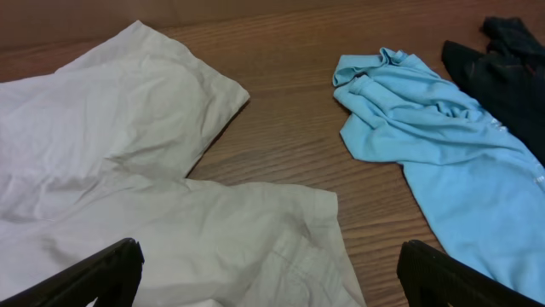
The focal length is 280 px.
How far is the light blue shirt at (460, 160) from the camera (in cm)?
33.9
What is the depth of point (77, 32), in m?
0.435
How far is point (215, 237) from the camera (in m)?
0.303
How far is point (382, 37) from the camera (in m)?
0.457
